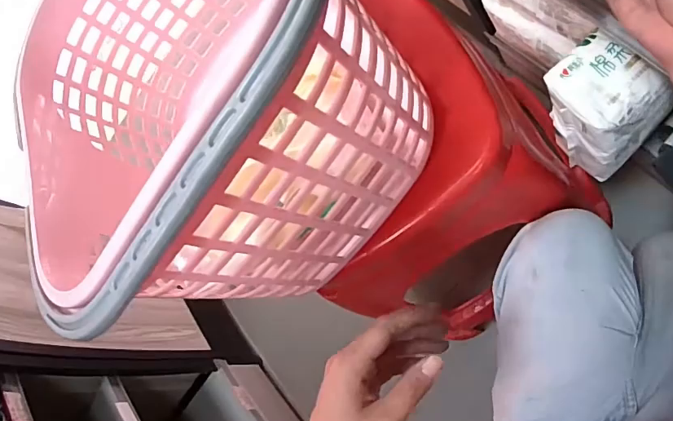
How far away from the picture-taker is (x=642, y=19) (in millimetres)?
312

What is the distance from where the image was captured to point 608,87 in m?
0.46

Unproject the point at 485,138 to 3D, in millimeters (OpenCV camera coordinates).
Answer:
(127, -62, 413)

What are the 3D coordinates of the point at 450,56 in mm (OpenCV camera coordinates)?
(104, -144, 448)

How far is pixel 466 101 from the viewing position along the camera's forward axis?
43.3 centimetres

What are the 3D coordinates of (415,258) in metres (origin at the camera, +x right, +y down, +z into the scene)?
(0.079, 0.048, 0.500)

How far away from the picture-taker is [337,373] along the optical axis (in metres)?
0.31

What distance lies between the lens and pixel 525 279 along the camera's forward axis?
487 mm

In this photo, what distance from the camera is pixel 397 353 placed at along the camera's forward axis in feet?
1.16

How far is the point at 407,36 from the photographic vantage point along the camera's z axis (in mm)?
488

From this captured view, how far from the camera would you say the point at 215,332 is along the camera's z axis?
3.500 feet

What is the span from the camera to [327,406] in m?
0.31

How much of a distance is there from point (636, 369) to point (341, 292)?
0.33 meters

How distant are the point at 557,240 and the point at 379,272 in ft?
0.61
